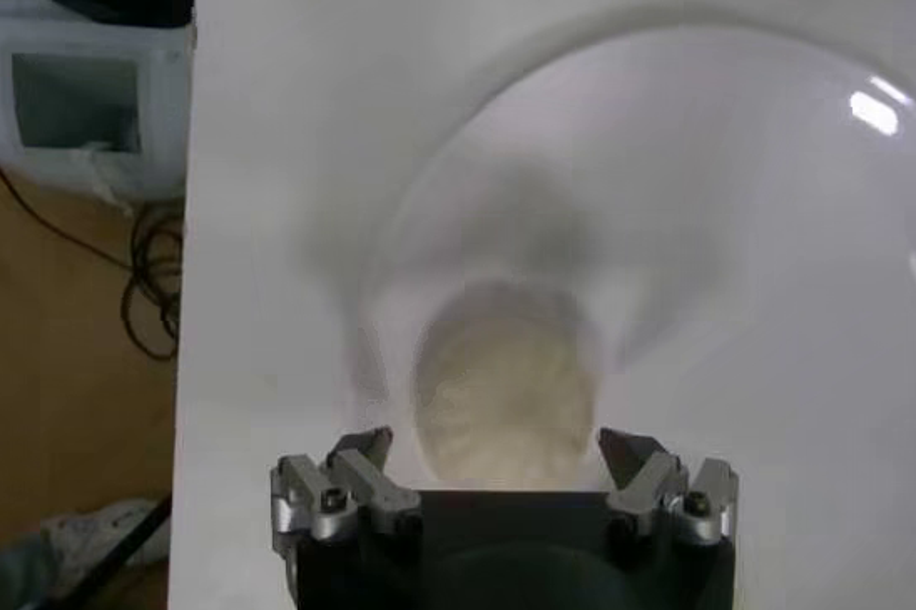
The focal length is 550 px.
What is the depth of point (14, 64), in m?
0.715
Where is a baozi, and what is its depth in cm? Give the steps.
Location: (503, 388)
Endpoints: (417, 403), (592, 403)
Span in pixels = 592 - 417 = 175 px
Physical span ≈ 8.4 cm
Distance = focal length × physical span / span in pixels = 550 × 8.4 / 175 = 26.4 cm
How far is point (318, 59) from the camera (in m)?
0.255
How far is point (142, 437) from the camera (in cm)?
97.5
